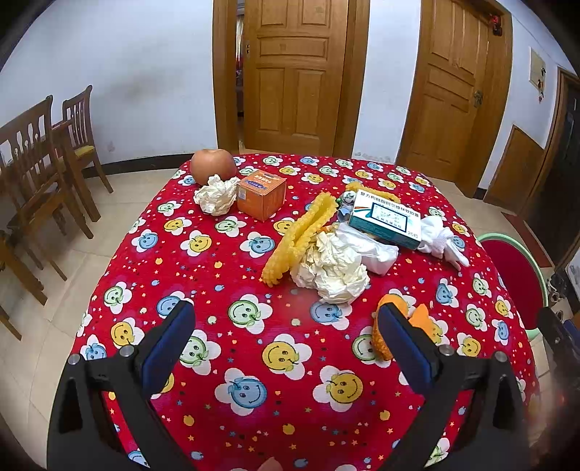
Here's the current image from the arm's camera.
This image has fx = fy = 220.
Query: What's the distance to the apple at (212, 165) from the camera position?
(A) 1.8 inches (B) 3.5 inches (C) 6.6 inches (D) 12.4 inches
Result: D
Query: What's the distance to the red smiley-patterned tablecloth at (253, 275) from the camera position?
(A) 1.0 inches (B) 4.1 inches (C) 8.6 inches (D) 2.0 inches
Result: C
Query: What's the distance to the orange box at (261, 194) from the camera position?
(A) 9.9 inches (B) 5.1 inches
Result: A
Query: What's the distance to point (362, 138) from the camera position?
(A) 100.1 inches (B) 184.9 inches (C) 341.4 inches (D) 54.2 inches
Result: D
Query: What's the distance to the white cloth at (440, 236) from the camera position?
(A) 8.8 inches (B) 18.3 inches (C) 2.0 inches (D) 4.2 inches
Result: A
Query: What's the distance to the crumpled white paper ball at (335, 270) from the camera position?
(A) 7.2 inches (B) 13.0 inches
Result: A
